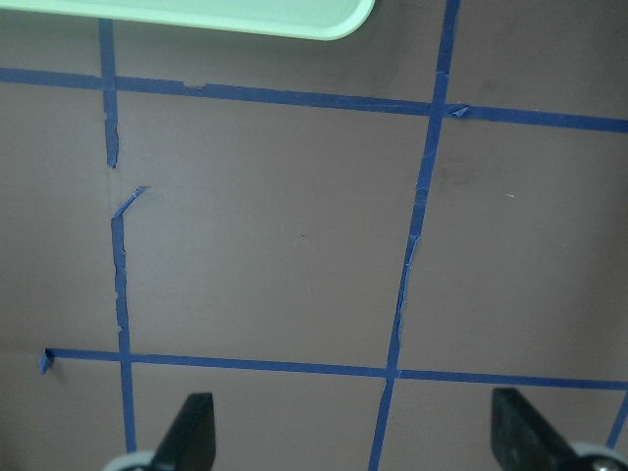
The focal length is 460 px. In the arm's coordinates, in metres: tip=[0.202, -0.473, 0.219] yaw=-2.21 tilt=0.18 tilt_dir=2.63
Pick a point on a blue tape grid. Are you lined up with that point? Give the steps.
Blue tape grid: at (110, 82)
Where the gripper would land: (325, 231)
Error right in the picture ≈ -0.156 m
Error up in the picture ≈ 0.119 m
Picture right, in the arm's axes = (cos(yaw), sin(yaw)) = (cos(-2.21), sin(-2.21)) = (-0.597, -0.803)
Picture up, in the arm's axes = (-sin(yaw), cos(yaw)) = (0.803, -0.597)
Move = error right × picture right + error up × picture up = -0.156 × (-0.597, -0.803) + 0.119 × (0.803, -0.597) = (0.189, 0.054) m
New position = tip + move = (0.202, -0.473) + (0.189, 0.054) = (0.391, -0.419) m
Distance to move = √(0.189² + 0.054²) = 0.197 m
Lined up (within 0.02 m)? 0.197 ≥ 0.02, so no
